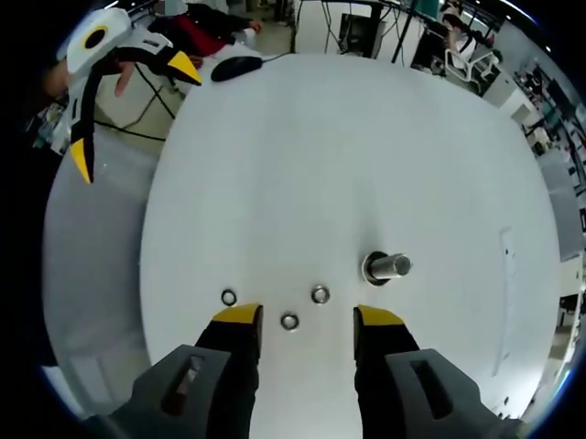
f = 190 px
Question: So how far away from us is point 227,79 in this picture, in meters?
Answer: The depth is 0.291 meters.

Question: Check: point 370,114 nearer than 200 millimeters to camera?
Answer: No

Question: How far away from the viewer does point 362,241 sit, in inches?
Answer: Around 8.0 inches.

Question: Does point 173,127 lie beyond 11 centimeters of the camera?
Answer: Yes

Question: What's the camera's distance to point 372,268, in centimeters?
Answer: It's about 17.3 centimeters away.

